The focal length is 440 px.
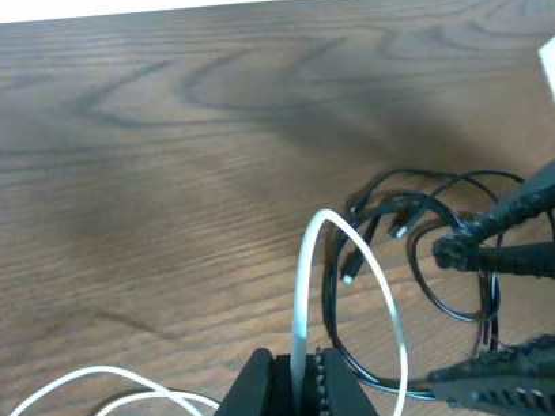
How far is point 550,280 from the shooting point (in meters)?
0.428

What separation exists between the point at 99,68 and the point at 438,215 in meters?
0.341

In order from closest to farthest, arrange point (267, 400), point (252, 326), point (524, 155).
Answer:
point (267, 400)
point (252, 326)
point (524, 155)

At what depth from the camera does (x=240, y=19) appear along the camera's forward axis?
0.470 meters

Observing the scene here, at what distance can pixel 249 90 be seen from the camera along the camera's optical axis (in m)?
0.432

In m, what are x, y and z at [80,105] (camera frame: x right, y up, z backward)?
(-0.164, 0.086, -0.377)

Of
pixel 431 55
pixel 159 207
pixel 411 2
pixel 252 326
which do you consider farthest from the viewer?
pixel 411 2

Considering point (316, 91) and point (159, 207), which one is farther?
point (316, 91)

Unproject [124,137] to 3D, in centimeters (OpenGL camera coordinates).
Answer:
(-12.7, 5.8, -37.5)

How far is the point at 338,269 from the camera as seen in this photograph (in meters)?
0.373

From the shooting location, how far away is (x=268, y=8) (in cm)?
48.9

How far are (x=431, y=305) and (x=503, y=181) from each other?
7.20 inches

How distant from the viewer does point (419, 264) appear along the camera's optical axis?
0.397 meters

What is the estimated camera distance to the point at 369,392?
0.334m

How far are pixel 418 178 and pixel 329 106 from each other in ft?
0.379

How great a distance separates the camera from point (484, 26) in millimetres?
589

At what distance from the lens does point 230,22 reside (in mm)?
465

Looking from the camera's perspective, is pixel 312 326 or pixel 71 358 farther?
pixel 312 326

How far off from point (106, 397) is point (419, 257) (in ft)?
0.910

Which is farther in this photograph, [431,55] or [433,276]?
[431,55]

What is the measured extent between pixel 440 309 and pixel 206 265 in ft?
0.679

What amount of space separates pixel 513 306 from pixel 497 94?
0.888 ft

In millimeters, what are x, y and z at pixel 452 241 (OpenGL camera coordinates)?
(80, -15, -197)
